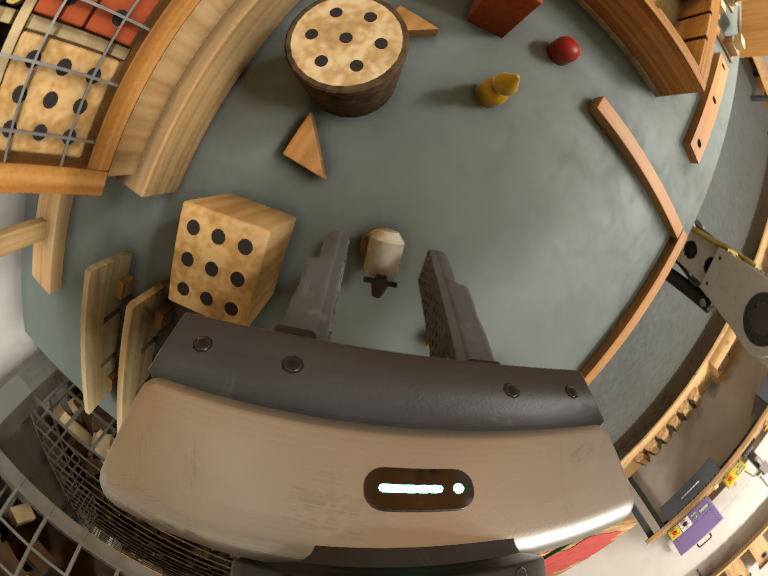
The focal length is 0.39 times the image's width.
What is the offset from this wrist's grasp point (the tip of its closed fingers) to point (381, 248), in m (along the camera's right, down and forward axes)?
(-0.002, -0.005, 0.001)

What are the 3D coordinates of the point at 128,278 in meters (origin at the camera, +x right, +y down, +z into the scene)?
(-0.202, -0.008, 0.178)

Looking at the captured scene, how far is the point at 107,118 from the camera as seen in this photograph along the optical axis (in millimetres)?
80

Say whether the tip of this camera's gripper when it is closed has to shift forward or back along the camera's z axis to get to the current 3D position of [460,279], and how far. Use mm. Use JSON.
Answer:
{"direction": "forward", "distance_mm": 49}

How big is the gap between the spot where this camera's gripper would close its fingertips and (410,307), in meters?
0.064

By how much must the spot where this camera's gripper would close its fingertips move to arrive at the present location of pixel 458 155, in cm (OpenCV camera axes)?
(4.6, -6.7, 2.0)

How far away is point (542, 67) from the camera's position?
15.0cm

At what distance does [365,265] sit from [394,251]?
1.8 cm

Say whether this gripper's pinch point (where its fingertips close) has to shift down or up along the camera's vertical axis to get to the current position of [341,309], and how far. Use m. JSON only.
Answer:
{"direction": "down", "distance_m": 0.030}

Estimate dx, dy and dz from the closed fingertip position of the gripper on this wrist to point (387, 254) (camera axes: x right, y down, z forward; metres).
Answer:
(0.001, -0.002, 0.002)

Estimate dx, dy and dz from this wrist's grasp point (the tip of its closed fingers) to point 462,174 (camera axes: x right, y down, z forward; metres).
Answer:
(0.049, -0.056, 0.024)

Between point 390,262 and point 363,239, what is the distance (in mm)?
32

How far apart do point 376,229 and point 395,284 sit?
1.60 inches

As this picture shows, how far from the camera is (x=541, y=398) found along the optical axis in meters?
0.064

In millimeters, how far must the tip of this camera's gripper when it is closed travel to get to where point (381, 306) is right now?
59

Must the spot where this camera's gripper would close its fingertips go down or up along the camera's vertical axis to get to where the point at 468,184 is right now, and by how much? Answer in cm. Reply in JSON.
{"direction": "up", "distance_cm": 5.0}

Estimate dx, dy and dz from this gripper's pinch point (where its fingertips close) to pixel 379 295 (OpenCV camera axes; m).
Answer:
(-0.003, 0.019, 0.007)

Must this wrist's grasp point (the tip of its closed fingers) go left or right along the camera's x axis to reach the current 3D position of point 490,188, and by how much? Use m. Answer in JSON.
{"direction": "right", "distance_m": 0.069}

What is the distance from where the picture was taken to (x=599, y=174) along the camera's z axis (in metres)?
0.178

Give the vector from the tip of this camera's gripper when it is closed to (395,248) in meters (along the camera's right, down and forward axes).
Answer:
(0.005, -0.005, 0.002)
